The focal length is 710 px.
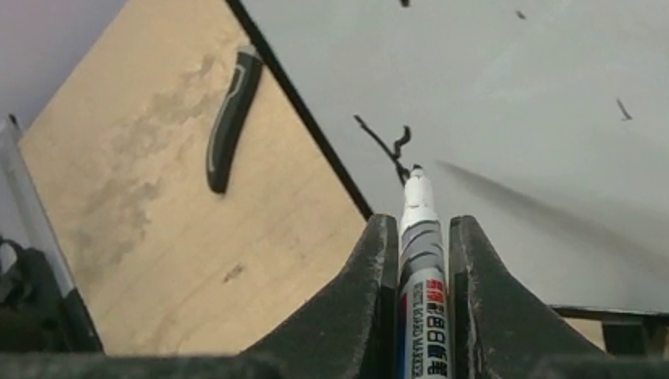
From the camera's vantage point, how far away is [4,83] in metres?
0.661

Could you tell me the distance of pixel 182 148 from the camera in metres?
0.477

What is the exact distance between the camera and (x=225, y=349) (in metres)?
0.370

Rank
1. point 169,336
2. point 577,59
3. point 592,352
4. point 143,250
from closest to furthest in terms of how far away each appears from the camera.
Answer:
point 592,352 < point 577,59 < point 169,336 < point 143,250

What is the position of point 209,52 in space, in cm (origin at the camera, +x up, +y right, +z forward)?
(9.6, -8.6, 50.6)

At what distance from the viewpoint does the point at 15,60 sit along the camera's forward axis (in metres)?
0.654

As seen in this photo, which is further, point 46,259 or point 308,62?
point 46,259

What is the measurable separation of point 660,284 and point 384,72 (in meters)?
0.103

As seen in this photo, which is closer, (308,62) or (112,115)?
(308,62)

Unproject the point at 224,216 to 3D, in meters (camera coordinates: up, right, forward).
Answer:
(-0.015, -0.061, 0.418)

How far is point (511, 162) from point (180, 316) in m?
0.259

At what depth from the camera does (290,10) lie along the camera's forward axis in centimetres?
20.2

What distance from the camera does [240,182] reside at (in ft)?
1.377

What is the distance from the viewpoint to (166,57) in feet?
1.782

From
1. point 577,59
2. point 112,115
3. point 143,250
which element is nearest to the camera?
point 577,59

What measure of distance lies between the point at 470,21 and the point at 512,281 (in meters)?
0.077

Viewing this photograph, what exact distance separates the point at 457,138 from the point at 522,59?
0.123ft

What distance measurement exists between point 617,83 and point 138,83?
451mm

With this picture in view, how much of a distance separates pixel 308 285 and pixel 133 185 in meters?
0.196

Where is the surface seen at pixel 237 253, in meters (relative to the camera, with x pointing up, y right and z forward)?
(-0.034, -0.051, 0.396)

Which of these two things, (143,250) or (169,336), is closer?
(169,336)

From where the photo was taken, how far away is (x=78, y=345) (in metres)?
0.450

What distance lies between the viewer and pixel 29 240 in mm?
549
